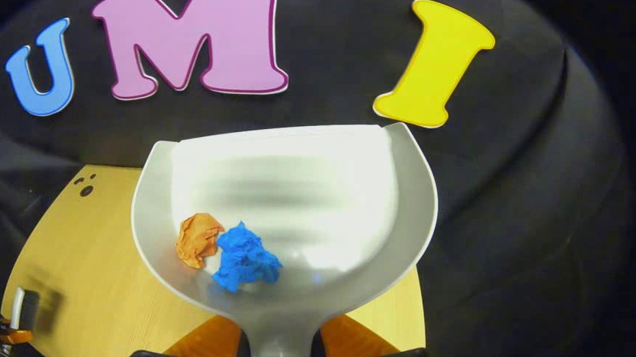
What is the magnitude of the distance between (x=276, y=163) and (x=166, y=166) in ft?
0.276

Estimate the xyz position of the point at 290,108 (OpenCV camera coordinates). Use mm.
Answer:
(-45, -142, 403)

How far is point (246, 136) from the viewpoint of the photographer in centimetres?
16.4

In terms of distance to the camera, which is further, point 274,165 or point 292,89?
point 292,89

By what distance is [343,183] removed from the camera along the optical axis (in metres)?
0.158

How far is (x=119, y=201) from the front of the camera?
47.9 centimetres

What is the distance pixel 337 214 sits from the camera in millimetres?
150

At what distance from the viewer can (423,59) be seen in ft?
1.006

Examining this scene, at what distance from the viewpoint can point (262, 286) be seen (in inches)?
4.86

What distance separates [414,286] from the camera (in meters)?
0.438

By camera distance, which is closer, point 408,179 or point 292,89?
point 408,179

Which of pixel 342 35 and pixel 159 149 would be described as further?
pixel 342 35

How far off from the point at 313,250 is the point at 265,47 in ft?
1.083

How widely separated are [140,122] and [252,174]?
0.453 meters

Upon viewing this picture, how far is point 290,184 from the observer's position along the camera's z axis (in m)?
0.156

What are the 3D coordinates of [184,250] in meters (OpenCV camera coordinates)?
(-0.085, 0.052, 0.126)

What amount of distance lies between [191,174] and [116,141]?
1.794 ft

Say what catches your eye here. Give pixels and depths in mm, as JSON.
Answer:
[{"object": "orange wad", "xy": [197, 239], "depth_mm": 132}, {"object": "dustpan", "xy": [395, 225], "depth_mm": 142}]
